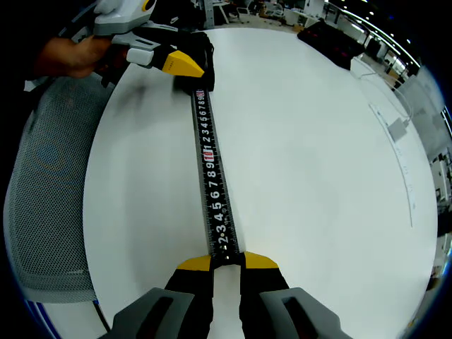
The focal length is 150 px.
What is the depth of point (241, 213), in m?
0.14
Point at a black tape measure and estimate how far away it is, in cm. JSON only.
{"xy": [217, 211], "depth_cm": 11.9}
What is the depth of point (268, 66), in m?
0.21
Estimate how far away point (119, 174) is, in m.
0.15
